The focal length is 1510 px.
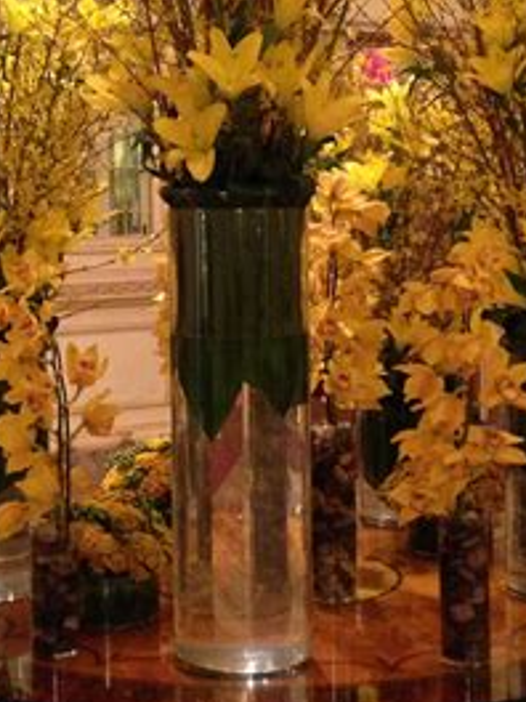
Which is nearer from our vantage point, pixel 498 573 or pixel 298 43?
pixel 298 43

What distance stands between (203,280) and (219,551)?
13.5 inches

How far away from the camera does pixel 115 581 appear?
2.13 m

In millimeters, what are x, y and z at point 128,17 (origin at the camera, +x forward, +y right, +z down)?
(2002, -179, -445)

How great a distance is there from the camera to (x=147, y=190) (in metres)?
7.24

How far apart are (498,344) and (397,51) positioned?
2.05 feet

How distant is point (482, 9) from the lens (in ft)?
7.23

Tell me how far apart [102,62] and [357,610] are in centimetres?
87

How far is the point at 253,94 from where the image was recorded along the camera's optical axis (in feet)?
6.07

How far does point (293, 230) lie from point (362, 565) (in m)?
0.74

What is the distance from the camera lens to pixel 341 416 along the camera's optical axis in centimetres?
248

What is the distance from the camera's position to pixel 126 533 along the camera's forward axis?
221 cm

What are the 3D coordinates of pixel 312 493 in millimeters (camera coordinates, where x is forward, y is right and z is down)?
(2125, 69, 200)

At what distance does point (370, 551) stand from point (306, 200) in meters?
0.82

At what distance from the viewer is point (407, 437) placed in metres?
2.03

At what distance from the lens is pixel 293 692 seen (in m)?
1.86

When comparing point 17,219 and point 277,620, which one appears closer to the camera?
point 277,620

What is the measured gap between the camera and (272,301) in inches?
75.3

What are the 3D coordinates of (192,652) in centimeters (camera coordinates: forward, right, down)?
(194, -9, 39)

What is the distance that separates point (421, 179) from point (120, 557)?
2.67ft

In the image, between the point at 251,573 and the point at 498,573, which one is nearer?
the point at 251,573
